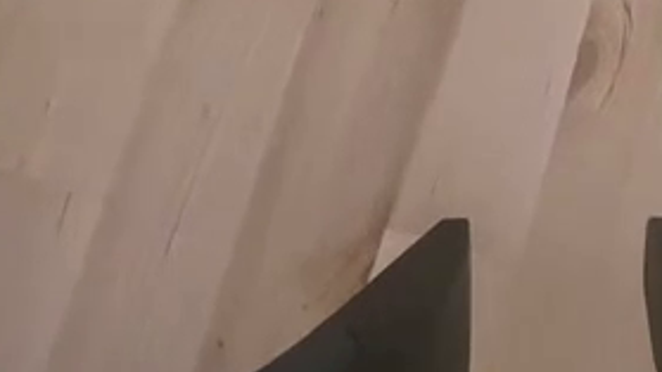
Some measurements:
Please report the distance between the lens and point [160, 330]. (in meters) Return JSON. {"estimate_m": 0.274}
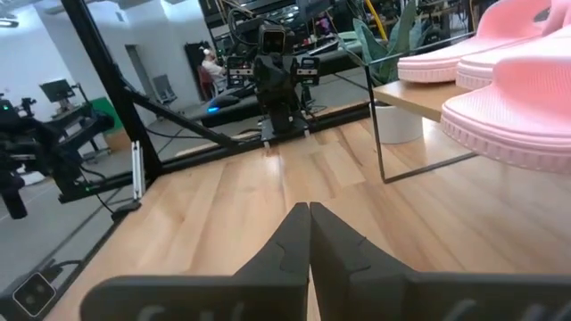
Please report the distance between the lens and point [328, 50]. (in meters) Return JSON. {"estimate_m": 1.121}
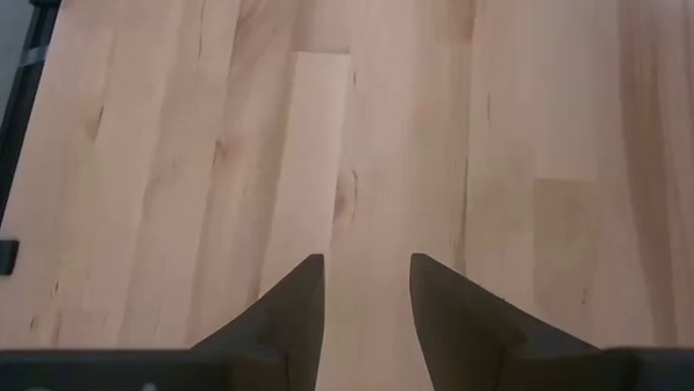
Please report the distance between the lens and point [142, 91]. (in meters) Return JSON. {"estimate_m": 0.287}
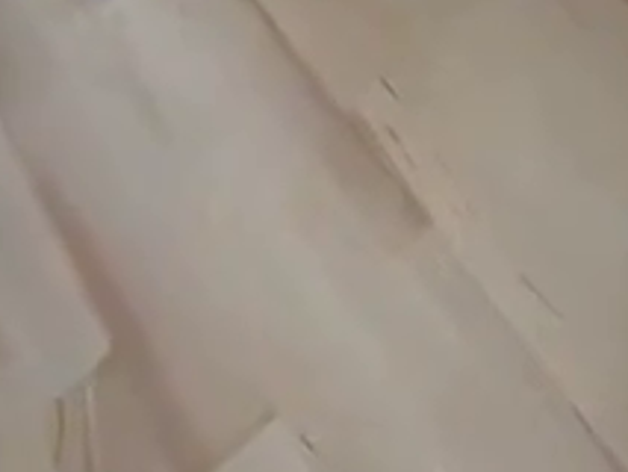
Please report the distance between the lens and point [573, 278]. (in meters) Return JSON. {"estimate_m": 0.329}
